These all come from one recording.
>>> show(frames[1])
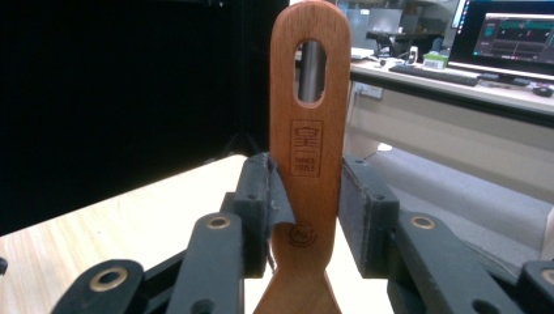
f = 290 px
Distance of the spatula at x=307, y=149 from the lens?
About 9.1 centimeters from the camera.
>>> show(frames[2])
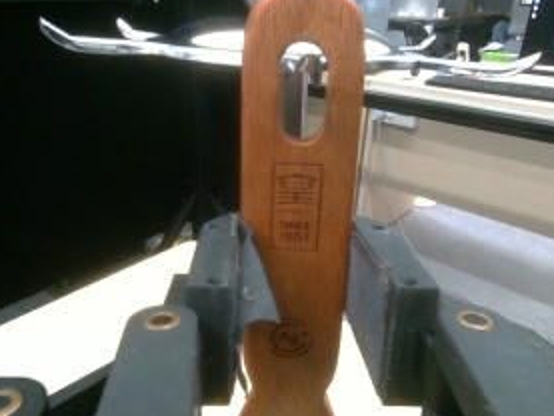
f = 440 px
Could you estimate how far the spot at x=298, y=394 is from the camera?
The depth is 9.8 centimeters.
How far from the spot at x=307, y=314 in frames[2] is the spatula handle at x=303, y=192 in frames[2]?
Approximately 2.7 centimeters.
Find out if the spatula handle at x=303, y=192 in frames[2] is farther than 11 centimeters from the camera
no
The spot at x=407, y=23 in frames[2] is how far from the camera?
Depth: 249.5 centimeters.
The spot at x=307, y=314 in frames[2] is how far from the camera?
The depth is 9.6 centimeters.
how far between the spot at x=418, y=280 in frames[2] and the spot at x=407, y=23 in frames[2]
Somewhere around 272.5 centimeters.
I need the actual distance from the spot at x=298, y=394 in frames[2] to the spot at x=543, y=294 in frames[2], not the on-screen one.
Straight line: 153.4 centimeters.
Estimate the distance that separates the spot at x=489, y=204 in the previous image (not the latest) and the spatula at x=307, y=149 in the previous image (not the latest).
172.6 centimeters
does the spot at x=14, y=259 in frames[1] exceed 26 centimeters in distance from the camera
yes
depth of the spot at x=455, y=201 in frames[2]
The depth is 130.4 centimeters.
